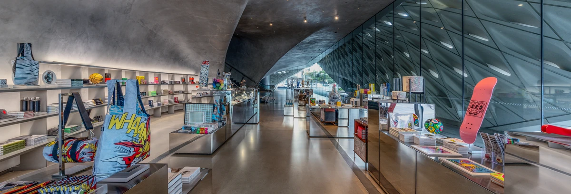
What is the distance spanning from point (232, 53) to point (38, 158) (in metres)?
13.8

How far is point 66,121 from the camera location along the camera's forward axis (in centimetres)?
124

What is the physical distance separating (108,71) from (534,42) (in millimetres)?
11225

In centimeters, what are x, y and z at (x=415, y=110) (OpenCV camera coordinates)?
(168, 17, 303)

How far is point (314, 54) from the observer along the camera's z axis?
19.5 m

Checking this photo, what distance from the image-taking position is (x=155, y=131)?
23.6 feet

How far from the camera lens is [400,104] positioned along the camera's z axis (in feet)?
10.0

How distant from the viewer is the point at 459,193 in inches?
70.4

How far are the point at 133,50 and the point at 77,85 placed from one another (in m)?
3.40

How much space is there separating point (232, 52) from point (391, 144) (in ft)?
51.5

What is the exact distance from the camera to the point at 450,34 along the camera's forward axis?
6.46m

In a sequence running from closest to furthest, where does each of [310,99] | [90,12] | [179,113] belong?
[90,12], [310,99], [179,113]

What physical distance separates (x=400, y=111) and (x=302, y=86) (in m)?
10.8

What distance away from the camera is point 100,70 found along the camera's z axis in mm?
6914

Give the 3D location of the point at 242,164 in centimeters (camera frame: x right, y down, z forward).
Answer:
(-78, 122, 422)

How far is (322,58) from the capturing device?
65.0ft

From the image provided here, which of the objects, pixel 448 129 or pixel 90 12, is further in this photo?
pixel 448 129

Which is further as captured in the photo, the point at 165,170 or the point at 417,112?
the point at 417,112

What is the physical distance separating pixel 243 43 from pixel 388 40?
33.9 ft

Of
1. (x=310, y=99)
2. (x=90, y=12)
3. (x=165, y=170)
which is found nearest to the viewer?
(x=165, y=170)

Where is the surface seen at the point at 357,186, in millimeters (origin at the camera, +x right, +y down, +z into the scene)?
(1016, 1273, 3318)

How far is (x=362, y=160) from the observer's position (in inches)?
167
